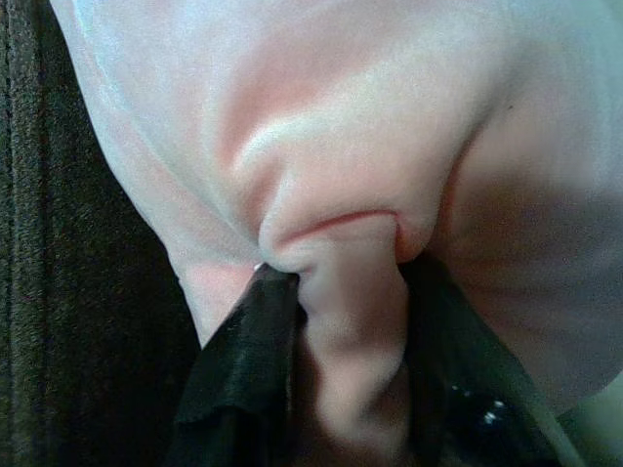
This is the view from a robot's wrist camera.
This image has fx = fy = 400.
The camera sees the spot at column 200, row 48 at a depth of 2.7 inches.
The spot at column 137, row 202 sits 4.6 inches from the camera.
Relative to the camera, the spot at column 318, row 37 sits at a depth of 2.5 inches.
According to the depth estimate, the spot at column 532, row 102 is 2.8 inches from the camera.
